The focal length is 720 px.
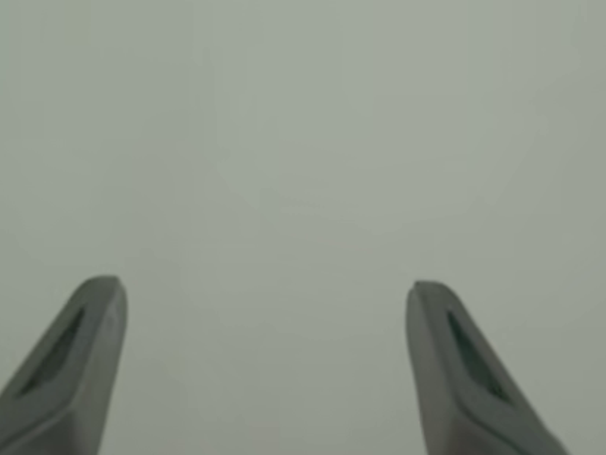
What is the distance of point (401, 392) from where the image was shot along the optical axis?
610 millimetres

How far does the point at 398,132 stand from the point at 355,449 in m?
0.281

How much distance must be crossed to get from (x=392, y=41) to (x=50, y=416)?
0.510 meters

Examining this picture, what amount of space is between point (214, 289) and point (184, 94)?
0.172m

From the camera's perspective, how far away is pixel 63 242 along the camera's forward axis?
2.192 feet

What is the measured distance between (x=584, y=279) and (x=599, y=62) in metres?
0.161

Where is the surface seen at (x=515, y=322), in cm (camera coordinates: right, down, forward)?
(16.8, 7.5, 57.3)

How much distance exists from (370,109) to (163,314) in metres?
0.265

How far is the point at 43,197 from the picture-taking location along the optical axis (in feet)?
2.179

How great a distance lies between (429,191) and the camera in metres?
0.570

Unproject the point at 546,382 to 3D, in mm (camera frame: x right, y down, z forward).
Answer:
(194, 123, 575)

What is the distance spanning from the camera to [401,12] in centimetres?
54.9

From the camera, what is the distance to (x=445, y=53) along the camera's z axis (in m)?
0.547

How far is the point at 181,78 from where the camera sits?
0.605 meters

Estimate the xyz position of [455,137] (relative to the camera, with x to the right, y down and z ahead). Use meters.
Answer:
(0.116, -0.070, 0.557)

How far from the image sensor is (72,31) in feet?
2.042

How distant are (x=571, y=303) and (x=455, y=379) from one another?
50.6 cm

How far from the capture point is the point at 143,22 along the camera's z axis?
604 millimetres
